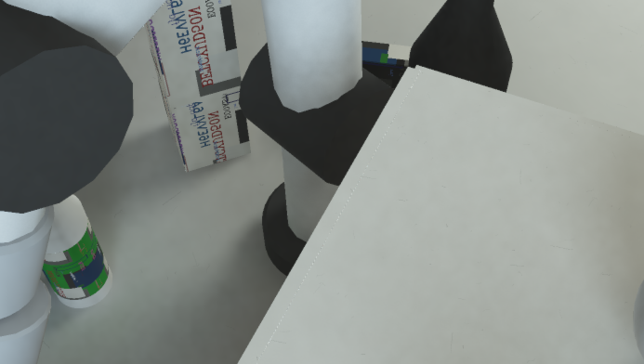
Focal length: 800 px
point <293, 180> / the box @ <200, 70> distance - 0.137 m
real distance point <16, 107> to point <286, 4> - 0.204 m
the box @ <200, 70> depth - 0.681 m
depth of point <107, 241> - 0.729 m
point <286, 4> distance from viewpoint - 0.470 m
